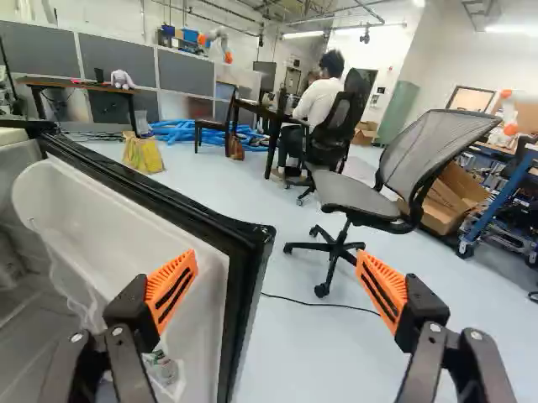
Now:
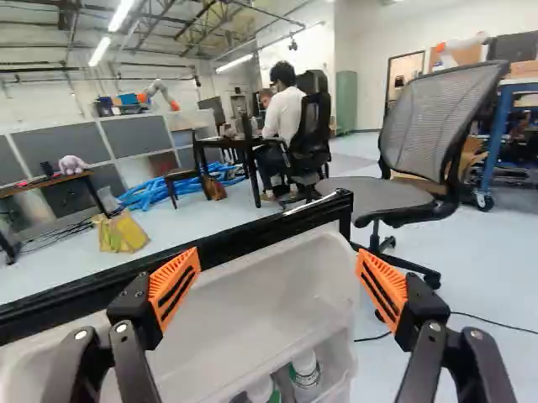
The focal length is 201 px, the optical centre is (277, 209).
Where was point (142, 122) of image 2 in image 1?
[194, 63]
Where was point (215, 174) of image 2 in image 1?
[241, 136]
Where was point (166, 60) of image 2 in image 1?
[238, 9]
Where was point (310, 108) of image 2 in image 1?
[343, 104]
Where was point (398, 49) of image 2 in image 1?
[470, 80]
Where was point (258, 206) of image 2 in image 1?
[266, 177]
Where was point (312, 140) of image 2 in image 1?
[334, 135]
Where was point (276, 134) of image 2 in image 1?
[305, 118]
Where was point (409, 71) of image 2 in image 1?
[473, 107]
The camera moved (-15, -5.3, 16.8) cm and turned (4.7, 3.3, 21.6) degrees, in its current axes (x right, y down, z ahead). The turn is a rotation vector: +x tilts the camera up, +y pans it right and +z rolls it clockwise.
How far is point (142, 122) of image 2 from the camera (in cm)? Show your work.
Match in image 1: (194, 63)
Lens distortion: small
Without the rotation = (194, 63) rotated by (-4.7, -3.3, -21.6) degrees = (140, 124)
Parallax in x = 140 - 142 = -2 px, too small to triangulate
Depth: about 294.6 cm
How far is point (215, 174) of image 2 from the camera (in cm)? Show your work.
Match in image 1: (241, 136)
Lens distortion: small
Without the rotation = (241, 136) rotated by (-4.7, -3.3, -21.6) degrees = (209, 173)
Parallax in x = 209 - 215 = -6 px, too small to triangulate
Depth: about 332.3 cm
